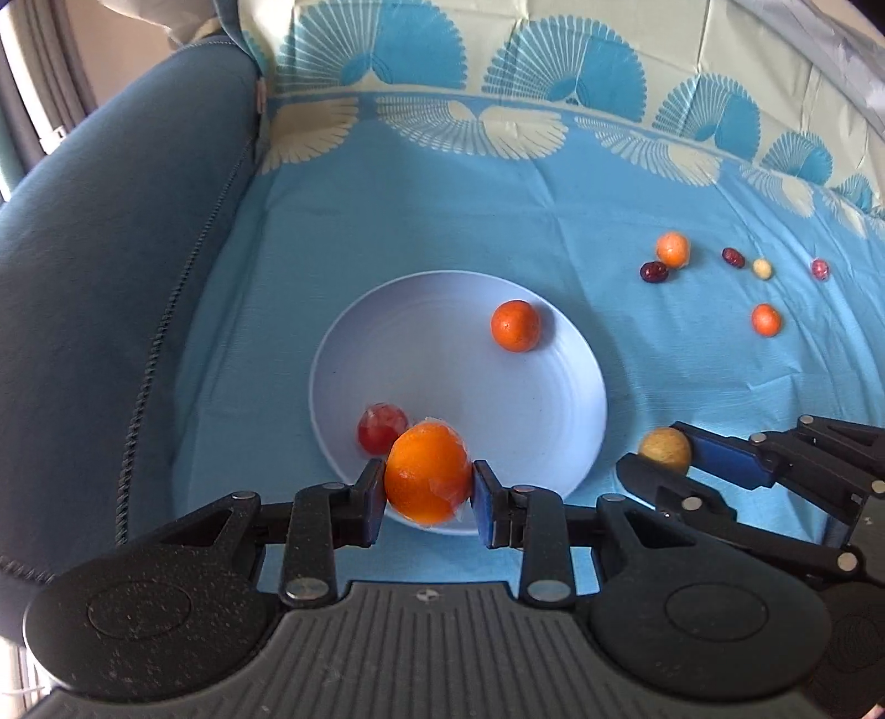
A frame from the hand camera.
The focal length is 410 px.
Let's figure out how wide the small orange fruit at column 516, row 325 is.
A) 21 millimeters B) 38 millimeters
B)

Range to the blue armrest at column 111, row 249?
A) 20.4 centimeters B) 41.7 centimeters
A)

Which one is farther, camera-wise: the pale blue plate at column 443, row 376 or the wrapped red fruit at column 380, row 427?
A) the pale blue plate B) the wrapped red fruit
A)

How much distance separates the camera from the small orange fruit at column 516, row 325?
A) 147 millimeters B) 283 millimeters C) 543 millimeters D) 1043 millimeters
B)

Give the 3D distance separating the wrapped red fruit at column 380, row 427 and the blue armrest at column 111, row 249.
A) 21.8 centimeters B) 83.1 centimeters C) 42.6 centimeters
A)

